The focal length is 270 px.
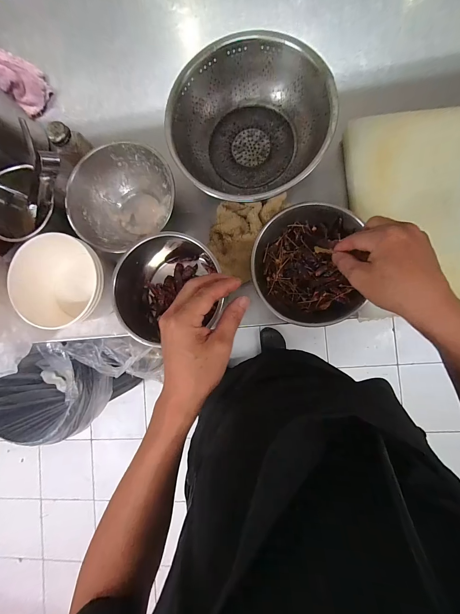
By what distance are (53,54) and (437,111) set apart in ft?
2.261

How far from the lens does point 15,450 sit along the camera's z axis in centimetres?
147.6

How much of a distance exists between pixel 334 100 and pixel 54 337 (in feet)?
1.906

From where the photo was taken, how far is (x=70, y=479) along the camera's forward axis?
1.520m

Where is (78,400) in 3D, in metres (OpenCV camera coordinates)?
(-0.454, 0.281, 0.817)

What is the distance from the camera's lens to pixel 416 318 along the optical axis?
26.0 cm

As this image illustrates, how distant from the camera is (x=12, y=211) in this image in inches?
18.08

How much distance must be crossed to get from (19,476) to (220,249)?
1819 millimetres

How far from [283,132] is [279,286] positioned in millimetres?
245

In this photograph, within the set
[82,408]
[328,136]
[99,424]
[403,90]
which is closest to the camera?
[328,136]

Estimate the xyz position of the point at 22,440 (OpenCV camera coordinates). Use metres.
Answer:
(-0.640, 0.411, 0.840)

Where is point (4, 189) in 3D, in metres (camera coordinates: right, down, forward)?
(-0.370, -0.192, 0.446)

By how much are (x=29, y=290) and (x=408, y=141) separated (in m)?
0.620

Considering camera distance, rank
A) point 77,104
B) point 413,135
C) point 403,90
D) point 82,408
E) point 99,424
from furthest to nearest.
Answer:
point 99,424 → point 82,408 → point 77,104 → point 403,90 → point 413,135

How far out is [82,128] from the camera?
505 millimetres

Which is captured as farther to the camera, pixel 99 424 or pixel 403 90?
pixel 99 424

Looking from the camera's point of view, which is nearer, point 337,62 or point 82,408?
point 337,62

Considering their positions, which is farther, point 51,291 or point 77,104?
point 77,104

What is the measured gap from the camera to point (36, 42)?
53.4 centimetres

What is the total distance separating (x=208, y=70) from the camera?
396mm

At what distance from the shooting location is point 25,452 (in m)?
1.459

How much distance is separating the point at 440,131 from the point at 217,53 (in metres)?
0.341

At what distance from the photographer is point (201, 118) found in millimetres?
429
